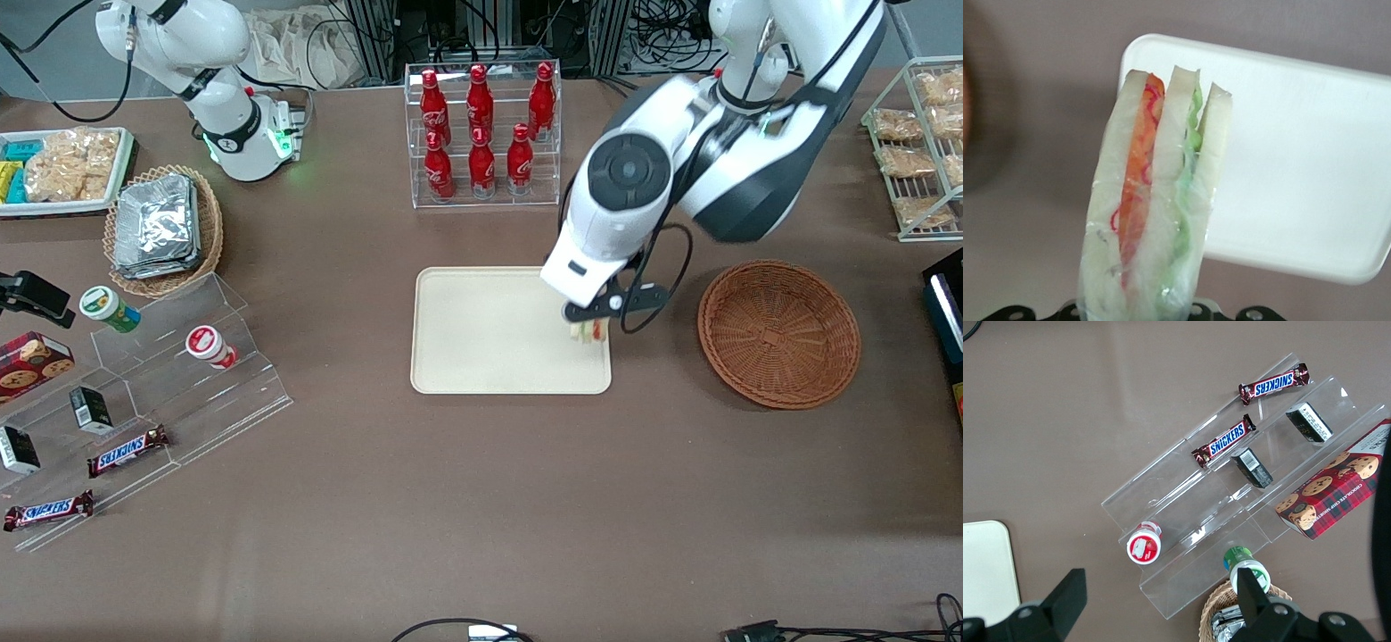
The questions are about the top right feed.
Which one is closer to the lens, the spot at (1179, 305) or the tray located at (1315, 175), in this image? Answer in a sentence. Answer: In this photo, of the spot at (1179, 305) and the tray located at (1315, 175), the one closer to the camera is the spot at (1179, 305).
Camera-to-sandwich located at (1153, 221) range? Answer in a sentence. Answer: The sandwich located at (1153, 221) appears at a camera distance of 105 millimeters.
Guess how far the spot at (1190, 144) is from the lens. Answer in a sentence. Answer: The distance from the camera to the spot at (1190, 144) is 117 millimeters.
